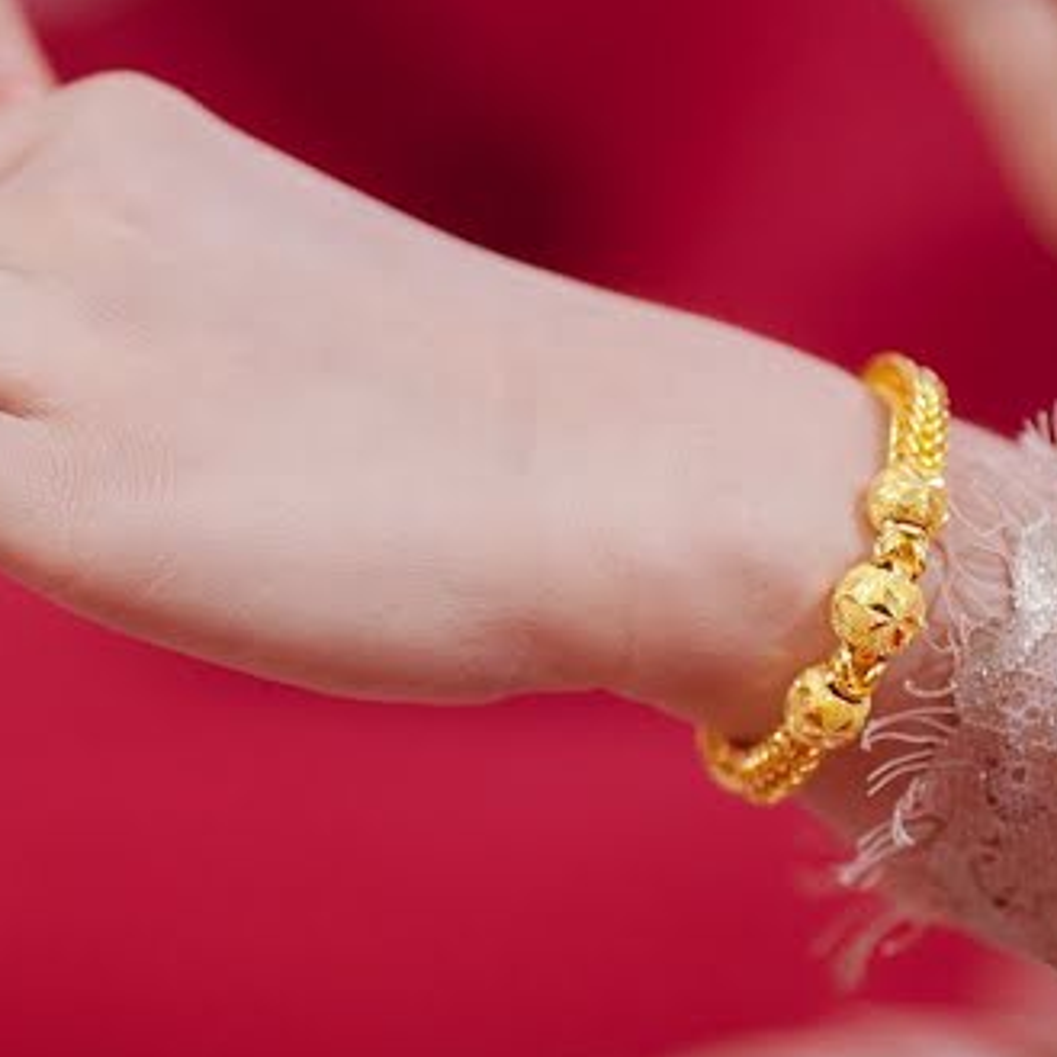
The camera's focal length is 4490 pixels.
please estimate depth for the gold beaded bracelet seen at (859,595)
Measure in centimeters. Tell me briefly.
That's 57.0 cm.

